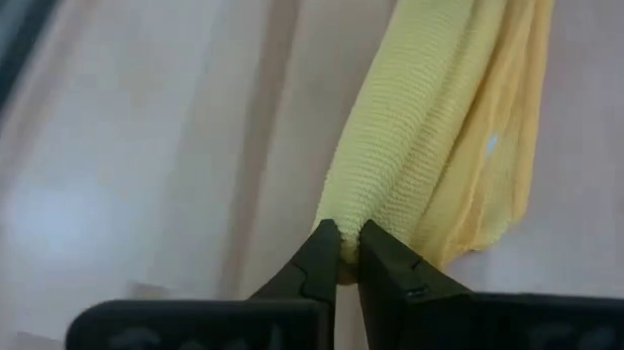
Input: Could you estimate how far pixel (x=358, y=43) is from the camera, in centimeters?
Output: approx. 14.9 cm
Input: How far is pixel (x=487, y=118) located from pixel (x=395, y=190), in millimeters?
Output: approx. 49 mm
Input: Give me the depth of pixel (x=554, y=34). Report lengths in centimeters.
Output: approx. 13.8 cm
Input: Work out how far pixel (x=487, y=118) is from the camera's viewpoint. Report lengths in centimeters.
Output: approx. 12.7 cm
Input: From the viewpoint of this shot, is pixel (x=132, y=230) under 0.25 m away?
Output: yep
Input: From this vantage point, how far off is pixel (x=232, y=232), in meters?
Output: approx. 0.128 m
